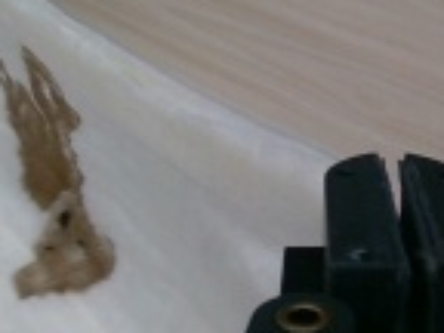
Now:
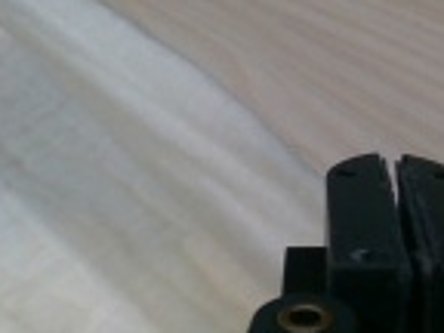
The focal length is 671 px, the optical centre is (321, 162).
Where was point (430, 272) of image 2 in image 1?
on the gripper
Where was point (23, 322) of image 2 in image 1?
out of view
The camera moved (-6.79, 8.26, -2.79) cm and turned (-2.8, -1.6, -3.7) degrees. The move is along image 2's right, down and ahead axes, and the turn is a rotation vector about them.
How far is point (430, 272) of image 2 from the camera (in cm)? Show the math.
In image 1: it moves with the camera, so can't triangulate
Depth ≈ 7.6 cm
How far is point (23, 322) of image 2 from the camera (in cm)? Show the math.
In image 1: out of view, so can't triangulate
Depth ≈ 16.0 cm
